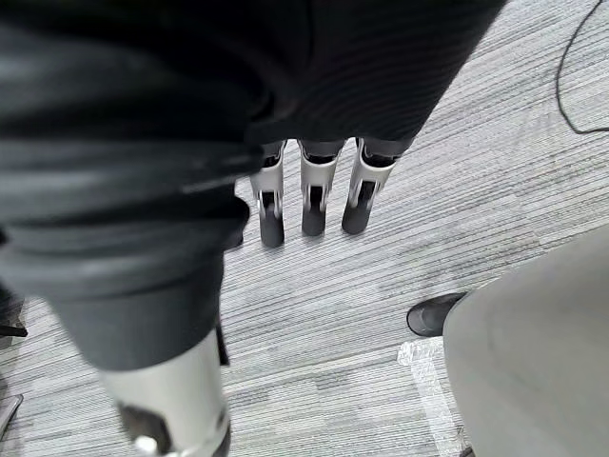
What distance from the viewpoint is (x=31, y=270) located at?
0.044 meters

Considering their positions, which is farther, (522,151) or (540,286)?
(522,151)

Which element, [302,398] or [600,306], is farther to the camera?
[302,398]

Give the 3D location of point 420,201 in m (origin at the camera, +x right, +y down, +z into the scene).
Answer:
(0.245, -0.075, 0.567)

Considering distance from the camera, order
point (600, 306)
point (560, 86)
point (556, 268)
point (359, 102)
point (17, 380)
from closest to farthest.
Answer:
point (359, 102) → point (600, 306) → point (556, 268) → point (560, 86) → point (17, 380)

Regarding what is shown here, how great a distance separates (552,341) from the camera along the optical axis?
4.12 inches

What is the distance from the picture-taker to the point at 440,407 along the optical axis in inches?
19.95

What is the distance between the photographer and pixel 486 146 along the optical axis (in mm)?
541

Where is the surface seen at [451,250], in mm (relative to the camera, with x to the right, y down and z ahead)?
(290, 21, 535)

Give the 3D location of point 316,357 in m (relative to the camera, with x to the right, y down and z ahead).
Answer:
(0.043, 0.245, 0.596)

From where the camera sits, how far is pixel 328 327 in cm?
59.6

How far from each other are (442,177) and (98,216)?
0.616 meters

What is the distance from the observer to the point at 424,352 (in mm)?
527

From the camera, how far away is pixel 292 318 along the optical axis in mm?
627

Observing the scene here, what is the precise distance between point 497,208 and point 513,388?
1.535ft

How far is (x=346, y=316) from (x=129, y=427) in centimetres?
55.3

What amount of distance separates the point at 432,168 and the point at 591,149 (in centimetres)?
25.4

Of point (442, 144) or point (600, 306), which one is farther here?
point (442, 144)

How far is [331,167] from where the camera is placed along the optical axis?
12.5 cm

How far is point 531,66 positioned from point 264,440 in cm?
91.4

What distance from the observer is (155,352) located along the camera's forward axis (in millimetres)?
57

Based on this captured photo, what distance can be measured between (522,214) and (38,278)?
2.098 ft

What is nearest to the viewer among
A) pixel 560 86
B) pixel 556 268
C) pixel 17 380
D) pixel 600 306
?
pixel 600 306
